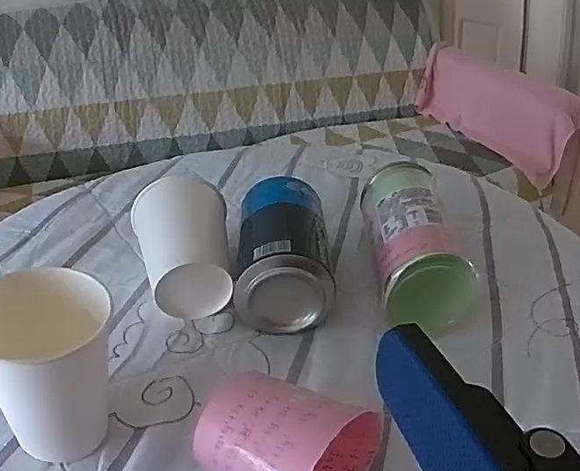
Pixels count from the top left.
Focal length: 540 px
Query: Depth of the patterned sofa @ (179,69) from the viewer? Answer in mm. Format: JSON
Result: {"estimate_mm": 1355}
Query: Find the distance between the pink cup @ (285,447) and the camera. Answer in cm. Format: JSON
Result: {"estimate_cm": 21.1}
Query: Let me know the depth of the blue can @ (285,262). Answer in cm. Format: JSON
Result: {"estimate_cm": 32.1}
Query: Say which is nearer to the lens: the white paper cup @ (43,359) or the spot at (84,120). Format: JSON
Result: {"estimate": "white paper cup @ (43,359)"}
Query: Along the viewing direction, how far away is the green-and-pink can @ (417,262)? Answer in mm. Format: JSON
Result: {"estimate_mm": 321}
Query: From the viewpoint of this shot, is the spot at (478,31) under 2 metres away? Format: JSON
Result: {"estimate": false}
